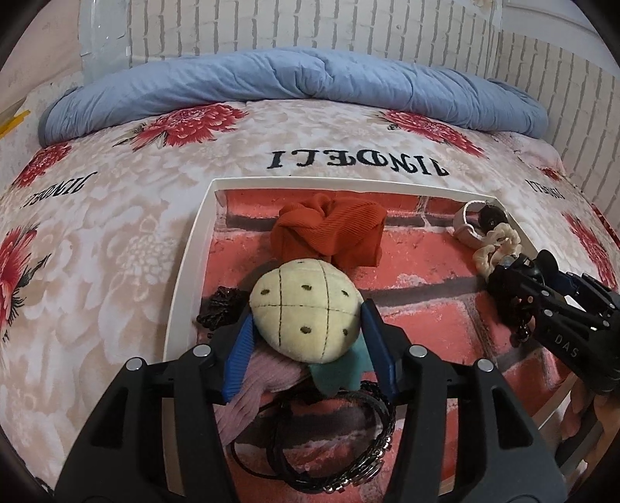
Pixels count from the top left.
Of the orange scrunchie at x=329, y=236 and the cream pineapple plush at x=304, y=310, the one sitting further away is the orange scrunchie.
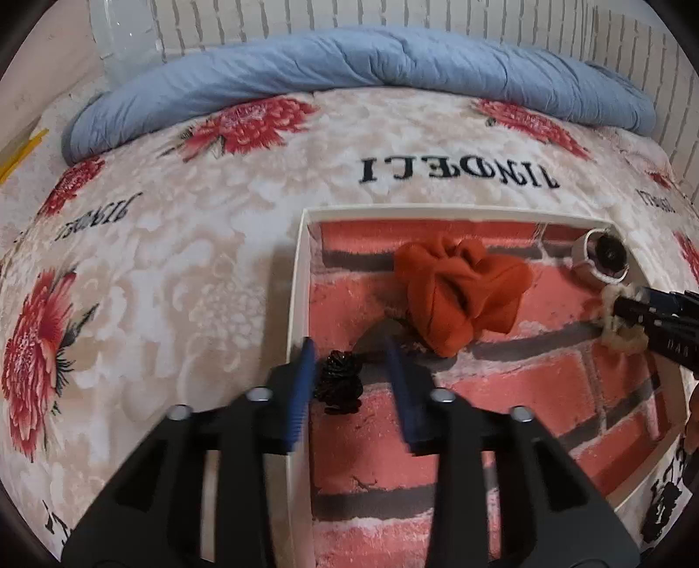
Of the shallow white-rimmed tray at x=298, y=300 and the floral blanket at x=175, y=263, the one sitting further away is the floral blanket.
